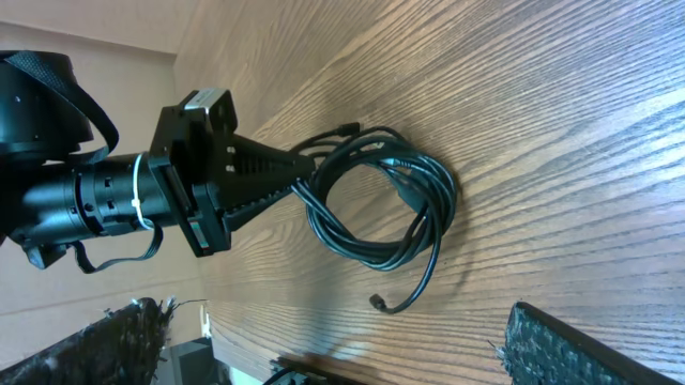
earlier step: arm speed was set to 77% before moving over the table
Work out how far pixel column 174, row 203 is from the coil @ column 386, row 209. A rough figure will do.
0.20 meters
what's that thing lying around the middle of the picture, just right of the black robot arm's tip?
it's a coiled-up black cable.
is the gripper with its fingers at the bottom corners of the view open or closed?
it's open
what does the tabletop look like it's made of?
wood, or a wood-look surface
the coil @ column 386, row 209 vs pixel column 565, row 66, which is further away
the coil @ column 386, row 209
Estimate depth: pixel column 174, row 203. A rough figure will do.
0.23 meters
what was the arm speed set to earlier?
77%
